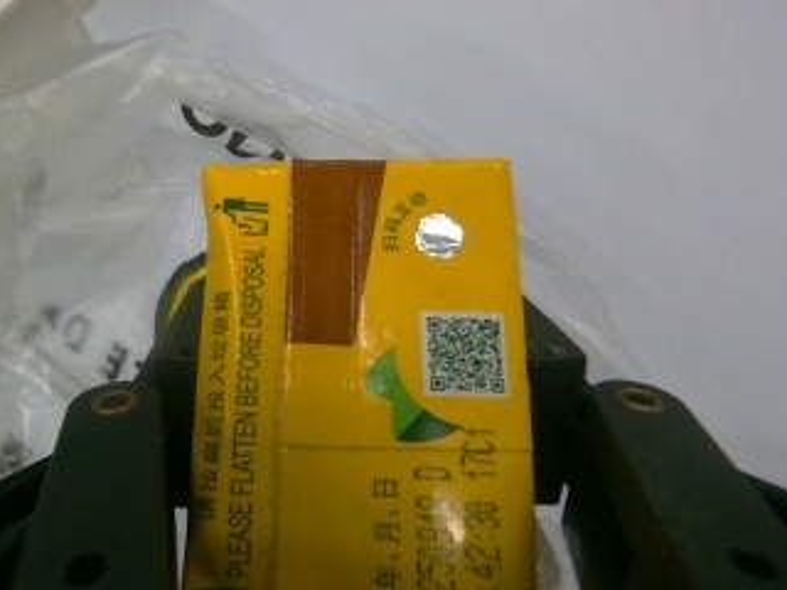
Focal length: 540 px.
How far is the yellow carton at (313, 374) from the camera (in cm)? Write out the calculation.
Physical size ≈ 4.4 cm
Edge pixels: (200, 374), (525, 374)
Size in the image = 525 − 200 = 325 px
Distance = focal length × physical size ÷ size in the image = 540 × 4.4 ÷ 325 = 7.3 cm
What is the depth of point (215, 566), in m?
0.068
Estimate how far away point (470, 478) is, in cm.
6.8
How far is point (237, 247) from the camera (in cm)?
7.7
